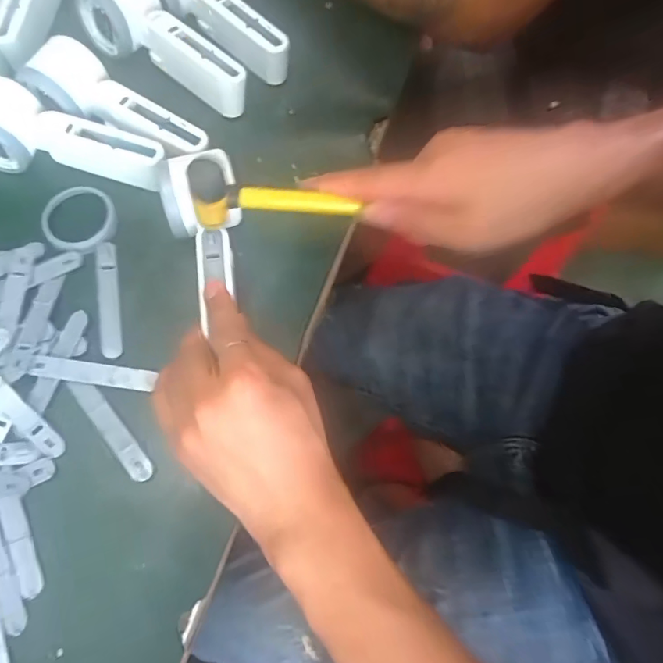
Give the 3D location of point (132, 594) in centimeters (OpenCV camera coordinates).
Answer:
(-12.7, 16.7, 31.0)

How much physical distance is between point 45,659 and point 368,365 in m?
0.428

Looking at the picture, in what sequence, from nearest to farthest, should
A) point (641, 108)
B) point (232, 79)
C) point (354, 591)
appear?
point (354, 591) → point (232, 79) → point (641, 108)

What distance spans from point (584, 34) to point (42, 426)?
2.049ft

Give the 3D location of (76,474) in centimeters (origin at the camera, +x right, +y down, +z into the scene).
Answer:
(-17.4, 9.7, 32.7)

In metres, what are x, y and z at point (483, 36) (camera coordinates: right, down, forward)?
(0.126, -0.249, 0.433)

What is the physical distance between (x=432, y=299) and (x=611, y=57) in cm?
30.6

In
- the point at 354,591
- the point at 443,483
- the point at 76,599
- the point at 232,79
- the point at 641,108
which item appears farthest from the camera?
the point at 641,108

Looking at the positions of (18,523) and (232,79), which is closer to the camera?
(18,523)

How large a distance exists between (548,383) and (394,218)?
0.253 metres

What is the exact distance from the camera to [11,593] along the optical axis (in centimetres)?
30.0

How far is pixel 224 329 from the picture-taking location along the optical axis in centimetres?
30.0

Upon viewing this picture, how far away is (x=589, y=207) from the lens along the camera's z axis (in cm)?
31.7

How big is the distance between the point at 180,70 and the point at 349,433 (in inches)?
38.30

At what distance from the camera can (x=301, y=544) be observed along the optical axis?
272 millimetres

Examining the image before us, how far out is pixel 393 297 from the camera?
0.605 metres

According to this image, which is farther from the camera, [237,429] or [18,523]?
[18,523]

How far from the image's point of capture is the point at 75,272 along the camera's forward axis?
0.367 meters

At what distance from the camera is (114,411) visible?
0.339 meters

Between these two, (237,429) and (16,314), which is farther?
(16,314)

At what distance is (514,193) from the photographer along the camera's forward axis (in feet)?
0.966

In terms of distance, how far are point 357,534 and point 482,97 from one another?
534 mm

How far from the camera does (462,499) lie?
49.2 cm
